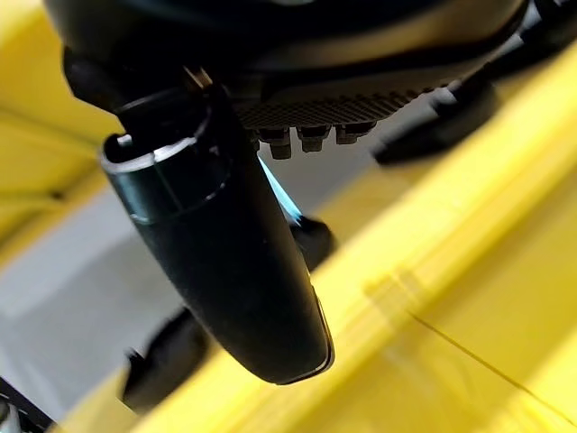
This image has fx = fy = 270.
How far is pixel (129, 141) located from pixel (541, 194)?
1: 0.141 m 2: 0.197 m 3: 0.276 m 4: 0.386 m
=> 4: 0.386 m
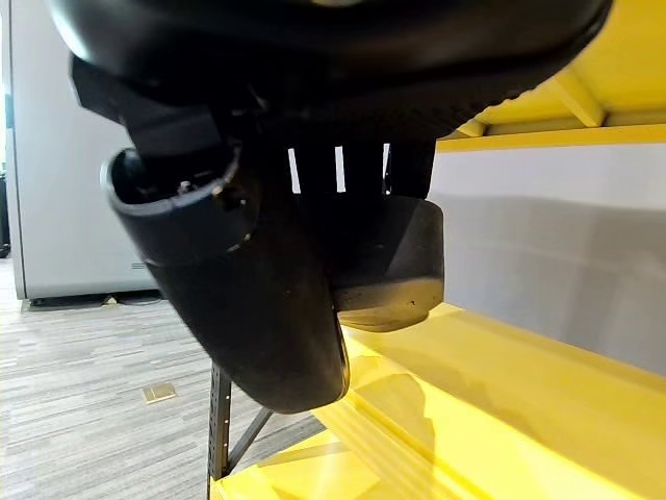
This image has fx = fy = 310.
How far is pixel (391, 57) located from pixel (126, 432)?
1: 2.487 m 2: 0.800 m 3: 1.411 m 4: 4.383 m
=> 3: 1.411 m
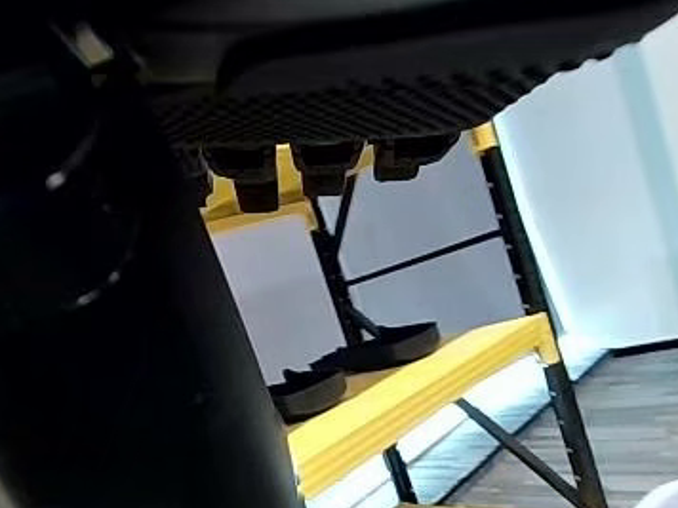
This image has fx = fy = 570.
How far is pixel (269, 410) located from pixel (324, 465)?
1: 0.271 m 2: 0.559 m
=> 2: 0.559 m
